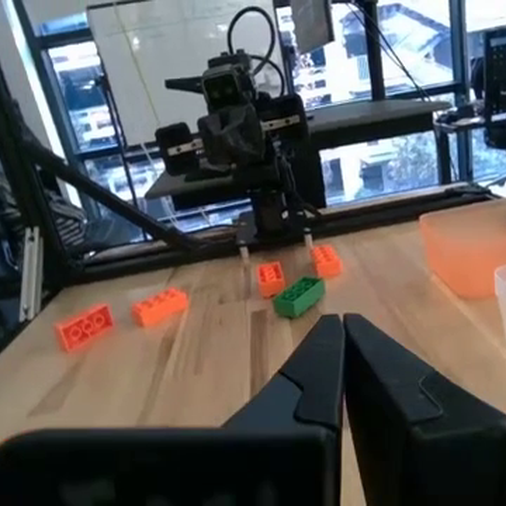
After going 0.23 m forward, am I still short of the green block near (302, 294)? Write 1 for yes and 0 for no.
1

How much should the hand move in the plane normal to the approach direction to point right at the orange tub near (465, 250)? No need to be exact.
You'd move 0.16 m to the right and 0.11 m down.

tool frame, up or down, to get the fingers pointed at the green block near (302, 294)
Move the gripper down.

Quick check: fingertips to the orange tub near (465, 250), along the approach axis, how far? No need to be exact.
Close to 0.35 m.

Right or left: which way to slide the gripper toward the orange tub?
Going by the photo, right.

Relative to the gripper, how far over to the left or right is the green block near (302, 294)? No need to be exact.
Probably 0.01 m to the left.

